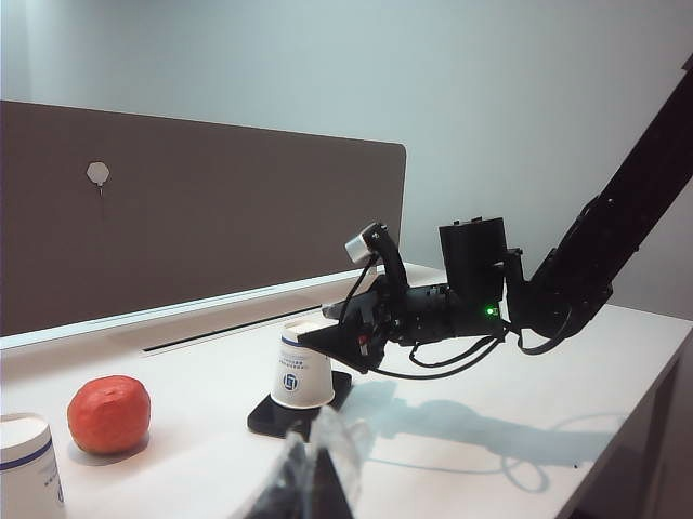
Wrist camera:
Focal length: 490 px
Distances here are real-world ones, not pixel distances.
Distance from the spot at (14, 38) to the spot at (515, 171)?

approx 9.0 ft

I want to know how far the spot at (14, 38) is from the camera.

Estimated at 8.6 ft.

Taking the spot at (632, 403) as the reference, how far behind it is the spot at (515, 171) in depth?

My estimate is 2.4 ft.

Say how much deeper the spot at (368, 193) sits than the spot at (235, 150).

I'd say 1.0 ft.

